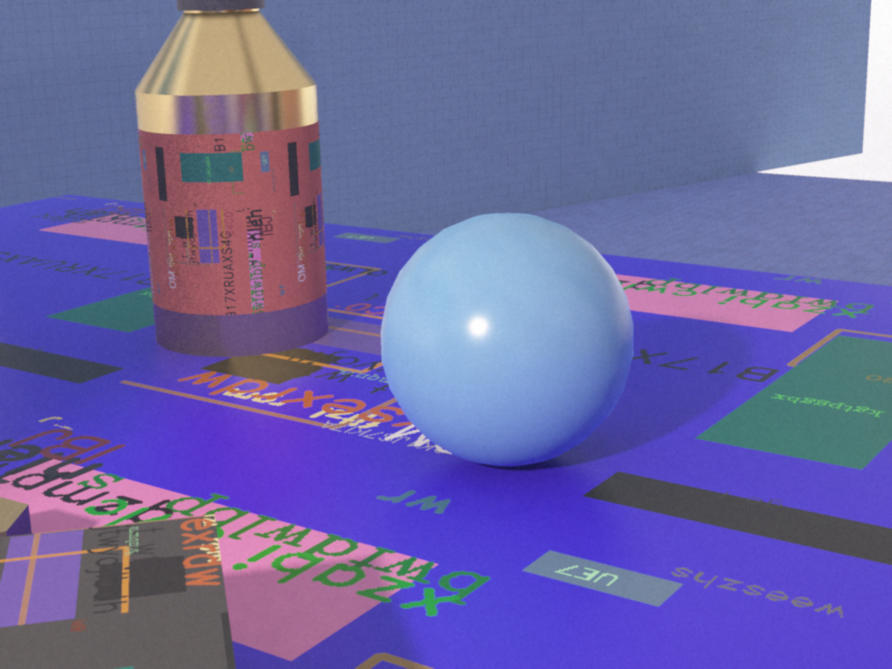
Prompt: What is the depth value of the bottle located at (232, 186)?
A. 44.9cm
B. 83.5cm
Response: A

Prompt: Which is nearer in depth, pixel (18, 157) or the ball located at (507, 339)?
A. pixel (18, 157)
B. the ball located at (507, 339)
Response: B

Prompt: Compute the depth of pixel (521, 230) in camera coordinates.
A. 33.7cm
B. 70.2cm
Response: A

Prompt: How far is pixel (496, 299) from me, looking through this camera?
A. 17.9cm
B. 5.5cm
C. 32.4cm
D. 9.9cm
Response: C

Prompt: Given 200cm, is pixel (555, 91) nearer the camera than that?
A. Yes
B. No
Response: B

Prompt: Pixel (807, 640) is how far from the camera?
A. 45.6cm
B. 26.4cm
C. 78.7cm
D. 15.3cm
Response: B

